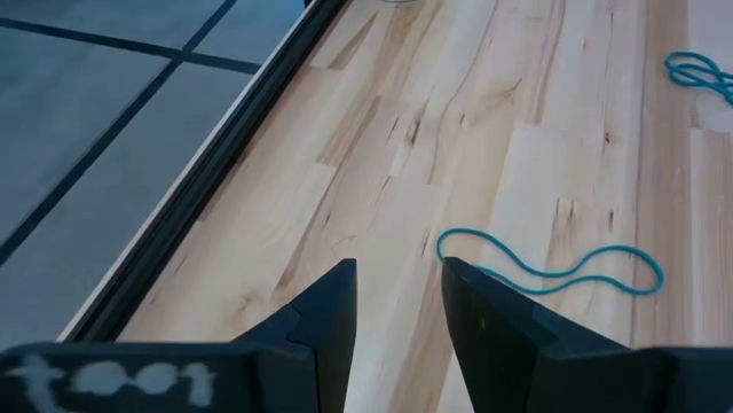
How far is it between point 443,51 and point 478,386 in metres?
0.367

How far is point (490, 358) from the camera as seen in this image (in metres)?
0.075

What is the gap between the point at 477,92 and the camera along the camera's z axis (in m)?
0.347

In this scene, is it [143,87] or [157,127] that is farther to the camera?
[143,87]

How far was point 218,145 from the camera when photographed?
0.328m

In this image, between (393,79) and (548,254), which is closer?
(548,254)

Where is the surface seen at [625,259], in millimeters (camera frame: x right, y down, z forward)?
(175, 34, 250)

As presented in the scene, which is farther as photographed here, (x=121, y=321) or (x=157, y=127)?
(x=157, y=127)

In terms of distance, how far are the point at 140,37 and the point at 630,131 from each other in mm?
2417

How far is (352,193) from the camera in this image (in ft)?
1.003

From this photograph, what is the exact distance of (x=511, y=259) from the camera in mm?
260

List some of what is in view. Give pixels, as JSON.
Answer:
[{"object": "blue band", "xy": [557, 274]}]

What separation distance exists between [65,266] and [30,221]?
317 millimetres

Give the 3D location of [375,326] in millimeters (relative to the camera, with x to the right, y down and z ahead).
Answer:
(4, 78, 248)

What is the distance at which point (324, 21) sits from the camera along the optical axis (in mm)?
425

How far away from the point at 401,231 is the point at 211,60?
74.32 inches

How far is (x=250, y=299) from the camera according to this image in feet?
0.882

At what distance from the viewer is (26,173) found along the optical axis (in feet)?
5.133
